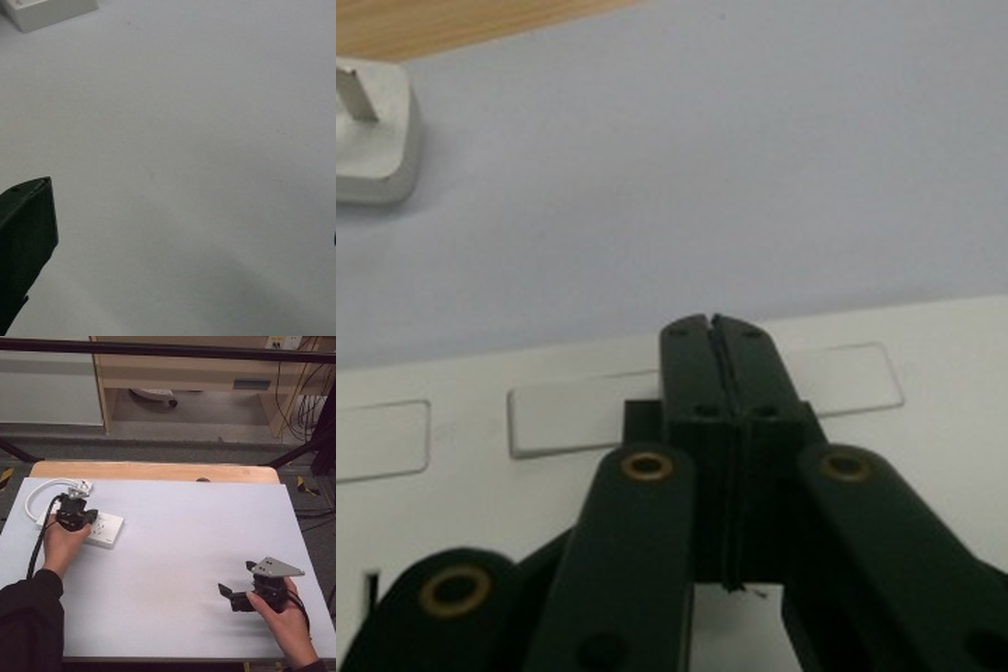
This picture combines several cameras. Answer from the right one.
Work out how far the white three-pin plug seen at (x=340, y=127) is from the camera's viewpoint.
0.152 meters.
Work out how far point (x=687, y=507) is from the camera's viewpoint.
0.064 meters.
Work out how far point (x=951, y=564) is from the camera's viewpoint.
0.056 meters.
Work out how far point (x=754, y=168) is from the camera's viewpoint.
0.182 meters.
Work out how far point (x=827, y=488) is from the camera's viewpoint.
0.068 meters.
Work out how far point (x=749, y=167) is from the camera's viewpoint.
0.182 meters.
